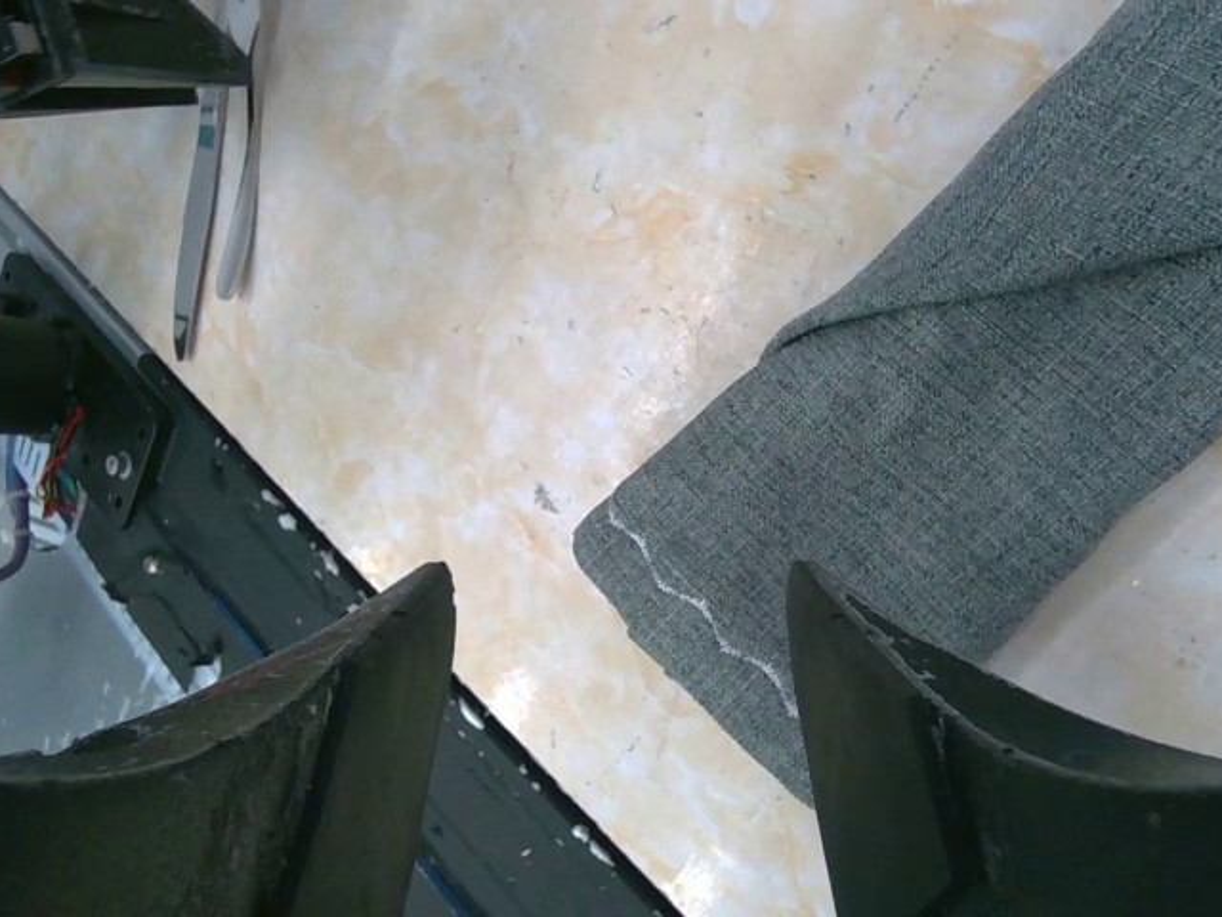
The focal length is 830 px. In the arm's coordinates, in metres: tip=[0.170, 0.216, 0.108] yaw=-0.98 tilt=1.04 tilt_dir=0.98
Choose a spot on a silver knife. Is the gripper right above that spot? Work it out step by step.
Silver knife: pixel (193, 191)
Going straight down, the gripper lands at: (773, 558)
Offset right in the image ≈ -0.305 m
Offset up in the image ≈ 0.163 m
Image right, in the arm's axes = (cos(yaw), sin(yaw)) = (cos(-0.98), sin(-0.98)) = (0.557, -0.830)
Image up, in the arm's axes = (-sin(yaw), cos(yaw)) = (0.830, 0.557)
Move = offset right × image right + offset up × image up = -0.305 × (0.557, -0.830) + 0.163 × (0.830, 0.557) = (-0.035, 0.344) m
Target = tip + move = (0.170, 0.216) + (-0.035, 0.344) = (0.135, 0.560) m
Length of the move = √((-0.035)² + 0.344²) = 0.346 m
Lined up (within 0.02 m)? 0.346 ≥ 0.02, so no
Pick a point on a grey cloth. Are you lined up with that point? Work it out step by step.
Grey cloth: pixel (1211, 180)
Going straight down, the gripper lands at: (773, 558)
Offset right in the image ≈ 0.093 m
Offset up in the image ≈ 0.075 m
Image right, in the arm's axes = (cos(yaw), sin(yaw)) = (cos(-0.98), sin(-0.98)) = (0.557, -0.830)
Image up, in the arm's axes = (-sin(yaw), cos(yaw)) = (0.830, 0.557)
Move = offset right × image right + offset up × image up = 0.093 × (0.557, -0.830) + 0.075 × (0.830, 0.557) = (0.114, -0.035) m
Target = tip + move = (0.170, 0.216) + (0.114, -0.035) = (0.284, 0.181) m
Length of the move = √(0.114² + (-0.035)²) = 0.119 m
Lined up (within 0.02 m)? 0.119 ≥ 0.02, so no
